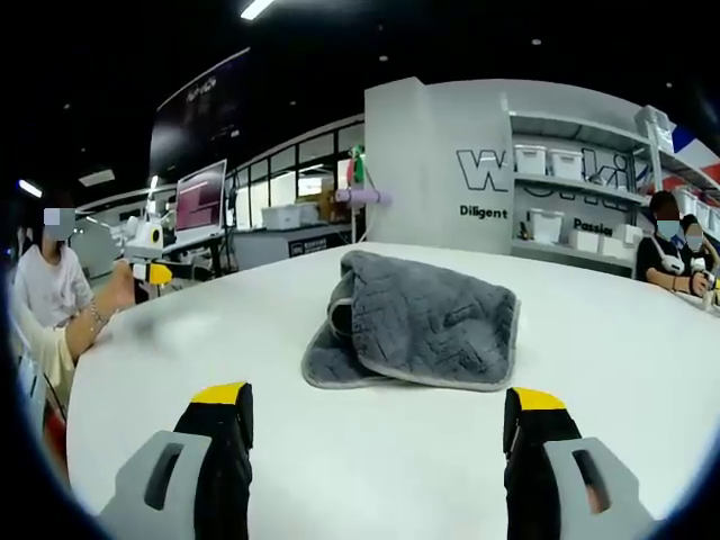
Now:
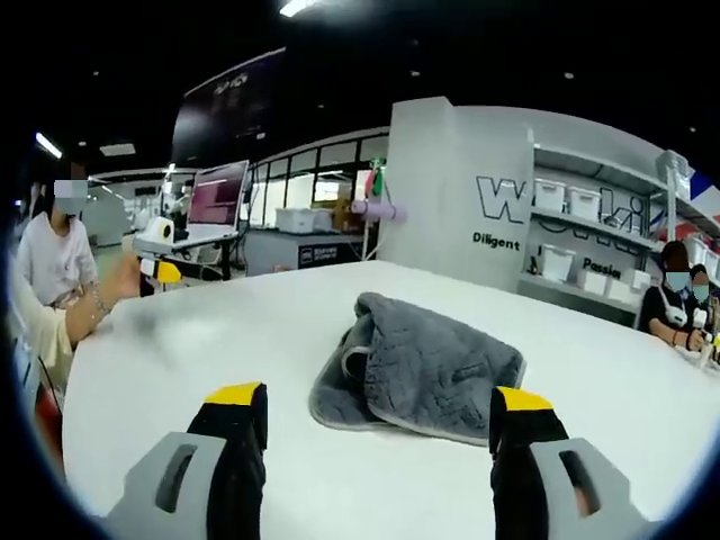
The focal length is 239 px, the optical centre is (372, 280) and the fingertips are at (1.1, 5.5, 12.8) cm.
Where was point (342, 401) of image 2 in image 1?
[333, 359]
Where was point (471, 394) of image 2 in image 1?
[466, 336]
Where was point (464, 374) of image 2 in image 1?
[455, 317]
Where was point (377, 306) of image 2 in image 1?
[357, 258]
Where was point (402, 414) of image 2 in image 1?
[395, 364]
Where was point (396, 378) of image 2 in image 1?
[383, 325]
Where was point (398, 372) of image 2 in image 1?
[384, 319]
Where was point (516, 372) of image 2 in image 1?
[511, 311]
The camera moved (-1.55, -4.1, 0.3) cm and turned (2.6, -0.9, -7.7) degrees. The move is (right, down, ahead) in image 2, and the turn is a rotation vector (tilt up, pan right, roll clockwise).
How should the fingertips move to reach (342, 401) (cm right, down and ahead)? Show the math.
Same point in image 1: (333, 359)
Lens distortion: too large to triangulate
Estimated depth ≈ 22.6 cm
Right of the camera ≈ -3.2 cm
Down from the camera ≈ 12.6 cm
Offset = (right, down, depth) − fingertips = (-3.2, 12.6, 22.6) − (1.1, 5.5, 12.8) = (-4.3, 7.1, 9.8) cm
Is that point where the fingertips would close? no
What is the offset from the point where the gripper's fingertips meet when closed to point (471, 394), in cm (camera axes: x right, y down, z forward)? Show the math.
Same point in image 1: (466, 336)
Lens distortion: too large to triangulate
Estimated depth ≈ 21.9 cm
Right of the camera ≈ 10.6 cm
Down from the camera ≈ 12.2 cm
Offset = (right, down, depth) − fingertips = (10.6, 12.2, 21.9) − (1.1, 5.5, 12.8) = (9.5, 6.7, 9.1) cm
Is that point where the fingertips would close? no
